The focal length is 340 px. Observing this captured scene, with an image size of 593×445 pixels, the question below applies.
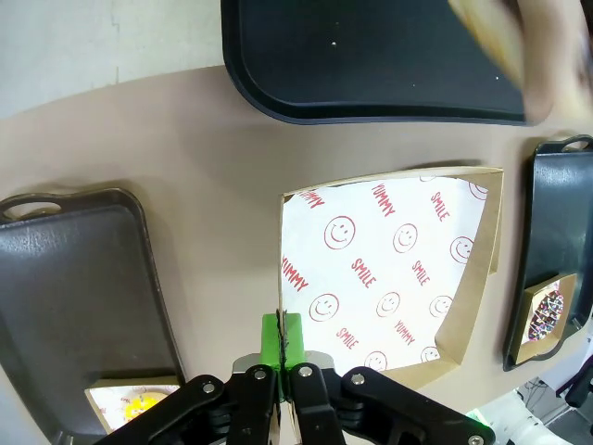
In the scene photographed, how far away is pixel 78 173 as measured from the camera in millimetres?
301

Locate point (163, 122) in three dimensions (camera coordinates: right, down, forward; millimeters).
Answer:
(-126, -106, 307)

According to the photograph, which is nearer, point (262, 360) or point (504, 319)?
point (262, 360)

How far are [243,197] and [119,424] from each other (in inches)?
13.43

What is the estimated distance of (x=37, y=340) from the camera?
13.03 inches

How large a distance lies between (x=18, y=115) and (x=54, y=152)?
0.071m

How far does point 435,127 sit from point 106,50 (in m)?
0.374

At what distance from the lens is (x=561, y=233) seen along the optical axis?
1.464 feet

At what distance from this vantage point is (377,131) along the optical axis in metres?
0.347

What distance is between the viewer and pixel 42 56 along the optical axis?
25.8 centimetres

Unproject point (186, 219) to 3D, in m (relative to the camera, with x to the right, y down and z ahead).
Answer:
(-0.107, -0.010, 0.335)

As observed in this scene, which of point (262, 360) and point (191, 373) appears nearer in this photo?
point (262, 360)

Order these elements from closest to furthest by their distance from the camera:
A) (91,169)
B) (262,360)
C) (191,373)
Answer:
(262,360) → (91,169) → (191,373)

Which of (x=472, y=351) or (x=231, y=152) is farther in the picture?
(x=472, y=351)

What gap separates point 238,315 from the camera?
14.66 inches

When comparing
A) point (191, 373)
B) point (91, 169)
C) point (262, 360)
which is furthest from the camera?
point (191, 373)

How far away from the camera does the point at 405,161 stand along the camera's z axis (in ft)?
1.187

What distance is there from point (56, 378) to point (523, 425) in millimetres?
953

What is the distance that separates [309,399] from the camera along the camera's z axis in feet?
0.290

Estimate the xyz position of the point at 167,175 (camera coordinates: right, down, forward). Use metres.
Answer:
(-0.124, -0.054, 0.321)

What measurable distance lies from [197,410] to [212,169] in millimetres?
272

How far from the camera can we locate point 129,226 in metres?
0.323

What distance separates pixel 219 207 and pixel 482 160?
1.082 feet
